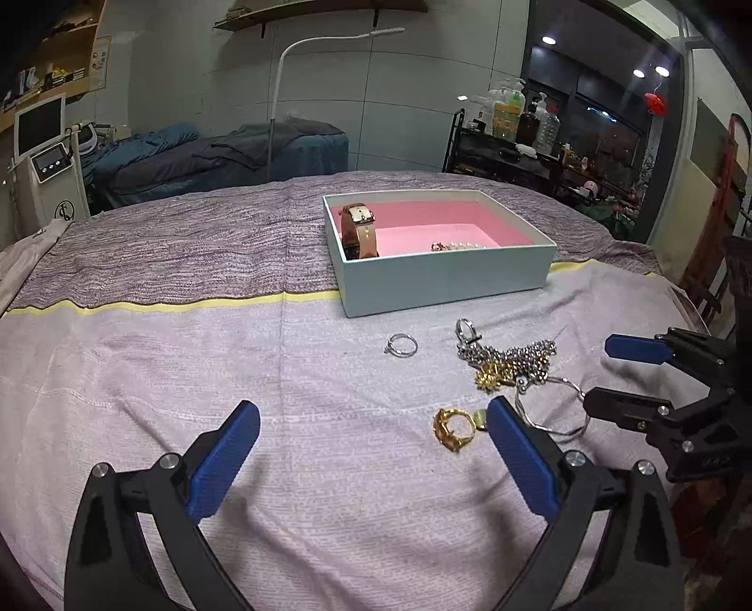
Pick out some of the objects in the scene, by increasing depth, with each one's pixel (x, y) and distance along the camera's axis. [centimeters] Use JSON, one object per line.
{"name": "gold ring", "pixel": [447, 438], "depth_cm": 14.3}
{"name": "silver chain necklace", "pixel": [520, 368], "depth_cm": 17.8}
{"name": "light blue box", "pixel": [382, 284], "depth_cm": 20.7}
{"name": "brown leather watch", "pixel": [359, 239], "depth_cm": 24.0}

